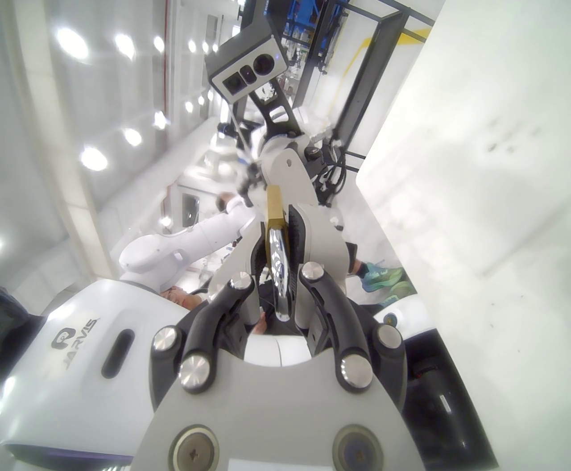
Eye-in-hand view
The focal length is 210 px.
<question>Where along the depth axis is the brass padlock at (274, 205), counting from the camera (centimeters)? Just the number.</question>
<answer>12.4</answer>
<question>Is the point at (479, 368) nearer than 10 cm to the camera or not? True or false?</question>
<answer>False.</answer>
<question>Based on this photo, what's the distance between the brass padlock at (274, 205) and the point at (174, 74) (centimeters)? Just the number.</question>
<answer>541.3</answer>
